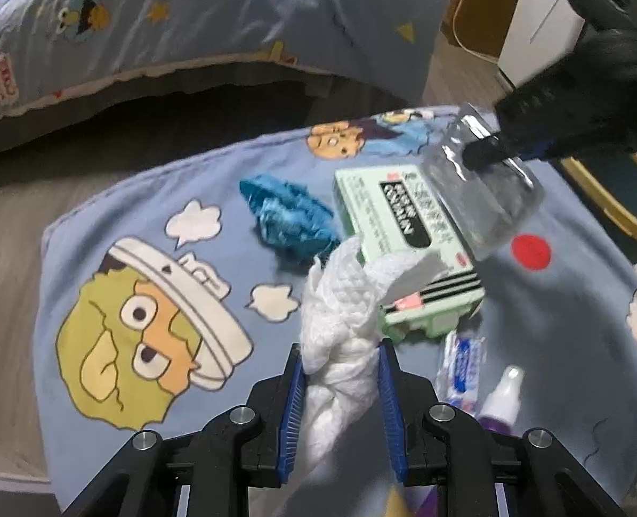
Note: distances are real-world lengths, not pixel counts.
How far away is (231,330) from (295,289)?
4.9 centimetres

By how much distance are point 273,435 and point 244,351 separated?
4.94 inches

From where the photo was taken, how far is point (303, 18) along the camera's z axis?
0.396 meters

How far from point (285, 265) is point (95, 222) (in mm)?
172

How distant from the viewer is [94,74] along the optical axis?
459mm

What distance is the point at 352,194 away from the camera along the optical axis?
0.234 meters

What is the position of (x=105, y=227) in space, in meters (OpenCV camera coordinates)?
(-0.179, -0.028, 0.232)

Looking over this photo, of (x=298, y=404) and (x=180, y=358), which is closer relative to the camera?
(x=298, y=404)

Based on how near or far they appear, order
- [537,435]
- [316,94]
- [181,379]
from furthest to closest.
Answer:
[316,94]
[181,379]
[537,435]

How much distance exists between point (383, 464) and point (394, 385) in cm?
10.4

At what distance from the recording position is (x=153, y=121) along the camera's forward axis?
71.2 cm

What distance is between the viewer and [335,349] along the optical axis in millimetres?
109

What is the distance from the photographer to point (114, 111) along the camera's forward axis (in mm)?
755

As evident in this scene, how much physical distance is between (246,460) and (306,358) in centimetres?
4.7

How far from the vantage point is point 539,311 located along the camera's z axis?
203mm

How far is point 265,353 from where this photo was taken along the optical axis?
189mm

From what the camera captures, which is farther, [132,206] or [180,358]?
[132,206]

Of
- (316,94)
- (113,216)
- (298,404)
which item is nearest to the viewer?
(298,404)

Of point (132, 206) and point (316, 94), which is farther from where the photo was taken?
point (316, 94)

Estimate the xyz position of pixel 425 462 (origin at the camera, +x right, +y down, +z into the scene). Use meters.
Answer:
(0.022, 0.044, 0.058)

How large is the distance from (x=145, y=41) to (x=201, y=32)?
0.113 metres

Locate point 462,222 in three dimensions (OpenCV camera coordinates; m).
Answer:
(0.097, -0.025, 0.206)

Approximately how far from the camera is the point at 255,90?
782mm
